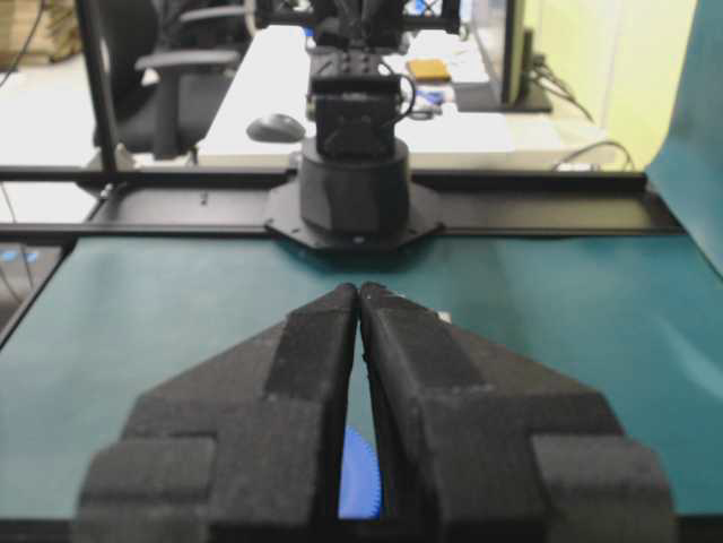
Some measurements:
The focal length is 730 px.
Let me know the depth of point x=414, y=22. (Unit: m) 0.658 m.
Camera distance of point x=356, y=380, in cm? 57.3 cm.
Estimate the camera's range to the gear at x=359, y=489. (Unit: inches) 16.9 in.
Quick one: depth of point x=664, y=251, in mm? 764 mm.
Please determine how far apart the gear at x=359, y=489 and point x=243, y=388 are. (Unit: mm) 349 mm.
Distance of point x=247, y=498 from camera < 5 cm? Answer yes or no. No.
